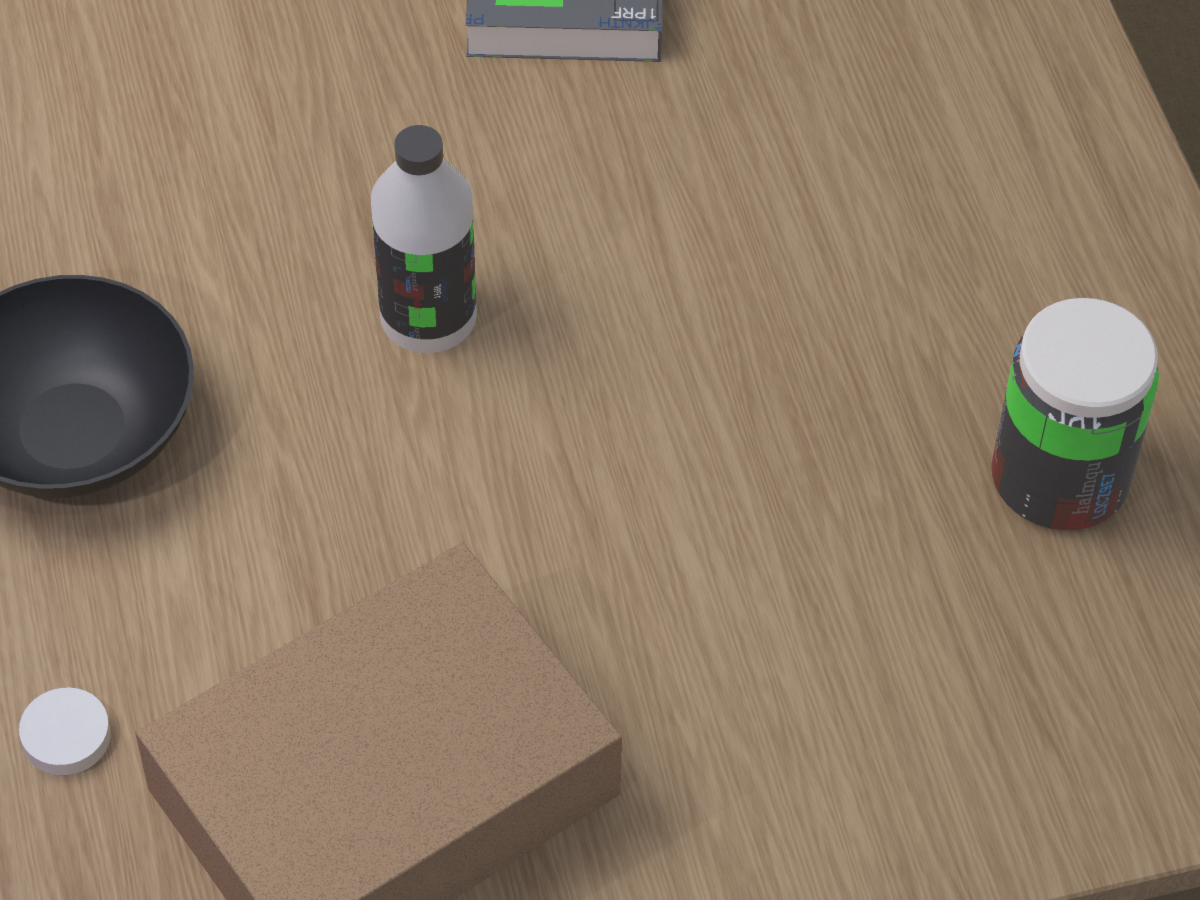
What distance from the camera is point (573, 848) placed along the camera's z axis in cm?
183.5

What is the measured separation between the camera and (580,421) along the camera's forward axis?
2011 mm

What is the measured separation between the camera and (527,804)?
178.3 cm

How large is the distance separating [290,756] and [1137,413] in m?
0.550

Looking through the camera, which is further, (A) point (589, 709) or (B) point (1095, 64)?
(B) point (1095, 64)

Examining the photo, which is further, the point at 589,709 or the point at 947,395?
the point at 947,395

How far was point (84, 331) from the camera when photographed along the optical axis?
202.2 cm

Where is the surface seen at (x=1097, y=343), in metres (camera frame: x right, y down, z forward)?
(0.303, -0.065, 1.880)

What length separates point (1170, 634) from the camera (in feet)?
6.312

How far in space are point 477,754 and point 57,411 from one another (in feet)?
1.341

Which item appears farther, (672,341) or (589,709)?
(672,341)

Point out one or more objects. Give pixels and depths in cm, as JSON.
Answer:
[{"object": "bottle", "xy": [424, 246], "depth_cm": 194.8}, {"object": "bowl", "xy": [86, 384], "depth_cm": 201.9}]

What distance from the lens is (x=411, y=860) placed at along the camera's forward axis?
1.749m

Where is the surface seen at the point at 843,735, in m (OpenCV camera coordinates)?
(0.148, 0.174, 1.880)

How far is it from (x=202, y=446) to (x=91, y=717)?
0.215 metres

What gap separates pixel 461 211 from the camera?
1947 mm

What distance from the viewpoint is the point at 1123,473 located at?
192.7 cm

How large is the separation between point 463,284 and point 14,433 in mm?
306
